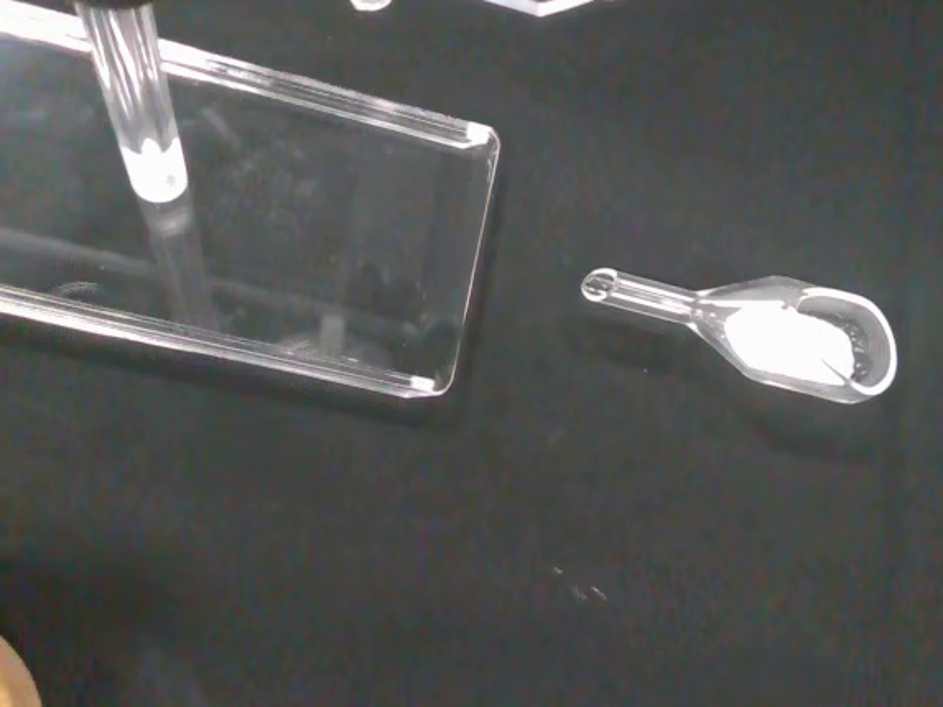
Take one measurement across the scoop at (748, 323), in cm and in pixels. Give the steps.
Real size ≈ 10.5 cm
Endpoints: (584, 281), (896, 361)
Apparent size = √((896 − 584)² + (361 − 281)²) = 322 px
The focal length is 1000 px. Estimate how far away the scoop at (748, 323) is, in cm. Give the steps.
Distance from the camera = focal length × real size / apparent size = 1000 × 10.5 / 322 = 32.6 cm
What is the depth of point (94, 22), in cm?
22.8
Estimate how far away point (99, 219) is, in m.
0.306
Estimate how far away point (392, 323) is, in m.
0.315
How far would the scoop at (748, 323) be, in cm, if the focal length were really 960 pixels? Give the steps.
Distance from the camera = focal length × real size / apparent size = 960 × 10.5 / 322 = 31.3 cm
